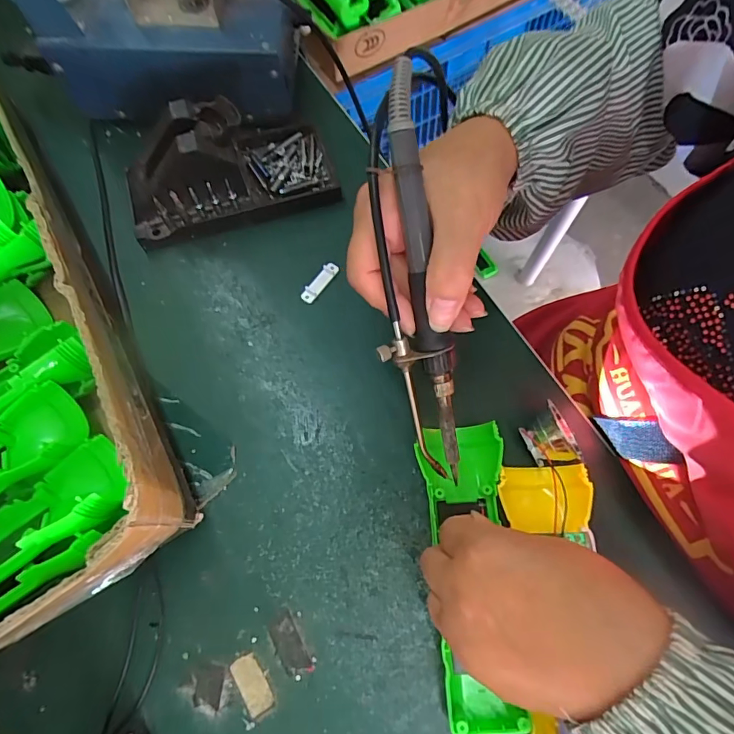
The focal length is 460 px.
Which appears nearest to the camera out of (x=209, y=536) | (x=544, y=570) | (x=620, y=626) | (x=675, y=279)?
(x=620, y=626)

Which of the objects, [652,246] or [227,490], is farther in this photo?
[227,490]

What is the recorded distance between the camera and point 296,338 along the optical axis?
33.5 cm

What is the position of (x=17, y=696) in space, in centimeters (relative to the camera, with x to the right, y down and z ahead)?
(-19.5, 18.4, 25.9)

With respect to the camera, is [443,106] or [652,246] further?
[443,106]

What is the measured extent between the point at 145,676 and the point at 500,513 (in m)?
0.223

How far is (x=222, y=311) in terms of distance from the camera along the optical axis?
1.130 ft

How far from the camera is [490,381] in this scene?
1.157 feet

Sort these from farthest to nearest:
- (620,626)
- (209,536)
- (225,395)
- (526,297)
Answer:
(526,297) > (225,395) > (209,536) > (620,626)

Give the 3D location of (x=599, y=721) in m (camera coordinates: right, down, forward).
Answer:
(0.086, 0.131, 0.171)

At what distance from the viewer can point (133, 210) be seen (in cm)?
34.7

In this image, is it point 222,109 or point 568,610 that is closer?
point 568,610

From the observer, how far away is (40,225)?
27.0cm

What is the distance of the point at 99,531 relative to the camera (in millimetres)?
222

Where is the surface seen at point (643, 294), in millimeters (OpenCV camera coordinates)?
(138, -36, 232)

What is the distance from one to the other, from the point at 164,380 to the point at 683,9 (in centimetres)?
37.2

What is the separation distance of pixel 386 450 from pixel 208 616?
0.471 ft

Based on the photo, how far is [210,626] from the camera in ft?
0.888

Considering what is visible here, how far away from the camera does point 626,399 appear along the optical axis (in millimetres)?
298

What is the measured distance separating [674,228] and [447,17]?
2.173 feet

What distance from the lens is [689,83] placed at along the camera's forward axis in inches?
9.96

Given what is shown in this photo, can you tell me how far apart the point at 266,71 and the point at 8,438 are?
31.0 centimetres

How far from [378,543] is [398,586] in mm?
27
